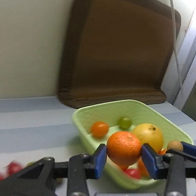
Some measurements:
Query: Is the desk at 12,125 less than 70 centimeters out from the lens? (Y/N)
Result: Y
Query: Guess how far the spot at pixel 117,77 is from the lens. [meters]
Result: It's roughly 0.477 meters from the lens.
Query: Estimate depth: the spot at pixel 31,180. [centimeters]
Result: That's 6.8 centimeters.
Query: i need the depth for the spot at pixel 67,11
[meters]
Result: Maybe 0.332 meters.
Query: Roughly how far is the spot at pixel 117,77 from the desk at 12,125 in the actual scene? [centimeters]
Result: That's roughly 31.5 centimeters.
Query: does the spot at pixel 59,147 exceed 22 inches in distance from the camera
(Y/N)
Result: N
